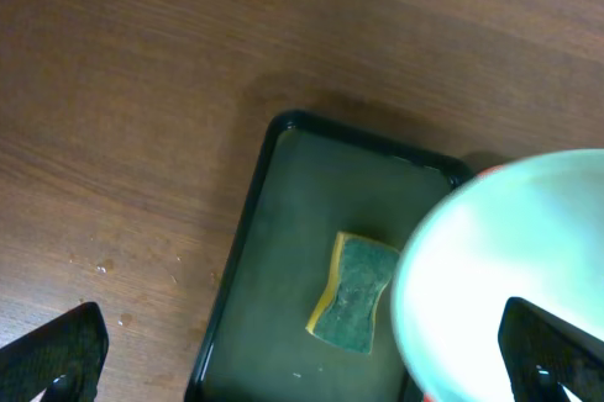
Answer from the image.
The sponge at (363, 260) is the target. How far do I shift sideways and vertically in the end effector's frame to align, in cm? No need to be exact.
right: 5; down: 14
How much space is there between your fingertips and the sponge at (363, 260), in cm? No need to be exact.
26
